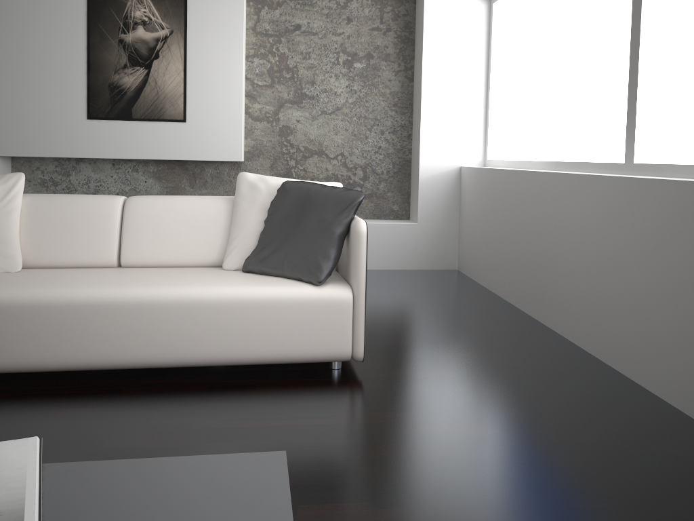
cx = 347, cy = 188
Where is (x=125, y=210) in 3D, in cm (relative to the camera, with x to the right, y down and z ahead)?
(-110, 11, 296)

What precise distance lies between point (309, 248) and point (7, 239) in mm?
1396

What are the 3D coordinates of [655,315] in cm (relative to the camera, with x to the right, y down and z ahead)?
(125, 51, 242)

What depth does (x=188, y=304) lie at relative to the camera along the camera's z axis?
2.39 m

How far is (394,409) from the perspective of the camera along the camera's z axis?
2211mm

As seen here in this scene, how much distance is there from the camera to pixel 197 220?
2986mm

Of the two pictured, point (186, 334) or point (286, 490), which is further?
point (186, 334)

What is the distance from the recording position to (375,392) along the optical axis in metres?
2.37

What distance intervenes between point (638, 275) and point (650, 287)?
96 mm

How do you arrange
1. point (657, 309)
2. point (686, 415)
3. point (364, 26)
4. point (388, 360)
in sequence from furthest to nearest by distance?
point (364, 26) → point (388, 360) → point (657, 309) → point (686, 415)

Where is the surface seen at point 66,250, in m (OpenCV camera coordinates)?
(-1.34, 0.29, 2.85)

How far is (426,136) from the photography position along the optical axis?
16.2ft

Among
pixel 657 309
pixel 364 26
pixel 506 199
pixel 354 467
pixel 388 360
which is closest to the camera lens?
pixel 354 467

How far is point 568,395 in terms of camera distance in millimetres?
2384

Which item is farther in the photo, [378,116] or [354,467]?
[378,116]

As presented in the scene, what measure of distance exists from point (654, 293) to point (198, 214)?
210 centimetres

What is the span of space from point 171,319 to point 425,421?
1061 mm

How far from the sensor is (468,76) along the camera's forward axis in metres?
4.95

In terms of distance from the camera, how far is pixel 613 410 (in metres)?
2.25

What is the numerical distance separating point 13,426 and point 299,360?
1.05 m

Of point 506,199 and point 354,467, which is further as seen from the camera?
point 506,199

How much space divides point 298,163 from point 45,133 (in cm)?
198

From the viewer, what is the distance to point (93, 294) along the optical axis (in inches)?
92.4
